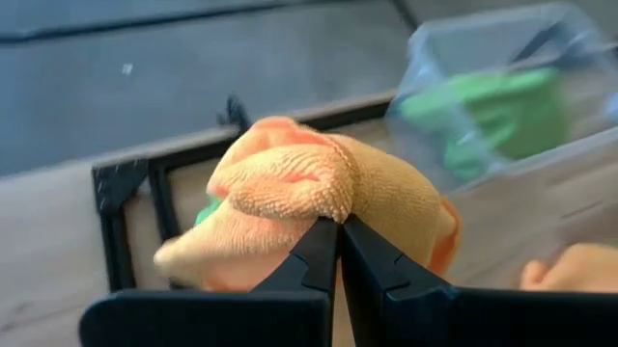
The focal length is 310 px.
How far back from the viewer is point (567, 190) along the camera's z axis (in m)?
0.47

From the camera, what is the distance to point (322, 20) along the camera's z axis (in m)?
1.61

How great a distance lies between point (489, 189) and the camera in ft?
1.47

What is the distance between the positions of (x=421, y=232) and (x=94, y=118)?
140.9 centimetres

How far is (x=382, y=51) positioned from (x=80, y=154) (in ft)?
4.57

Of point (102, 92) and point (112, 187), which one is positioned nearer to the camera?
point (112, 187)

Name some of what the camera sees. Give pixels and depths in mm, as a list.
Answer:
- bunched orange towel [300, 183]: 110 mm

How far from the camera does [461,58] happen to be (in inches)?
16.22

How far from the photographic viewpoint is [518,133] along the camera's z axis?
1.221ft

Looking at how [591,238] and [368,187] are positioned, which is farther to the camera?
[591,238]

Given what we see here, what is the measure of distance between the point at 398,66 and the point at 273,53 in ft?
2.01

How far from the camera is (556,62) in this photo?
422mm

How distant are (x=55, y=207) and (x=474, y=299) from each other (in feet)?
1.46

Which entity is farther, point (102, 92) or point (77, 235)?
point (102, 92)

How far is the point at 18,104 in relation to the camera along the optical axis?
117.7cm

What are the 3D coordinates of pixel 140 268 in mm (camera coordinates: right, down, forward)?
(-183, 99, 332)

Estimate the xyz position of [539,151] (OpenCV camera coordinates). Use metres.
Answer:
(0.281, -0.030, 0.381)

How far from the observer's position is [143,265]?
334mm
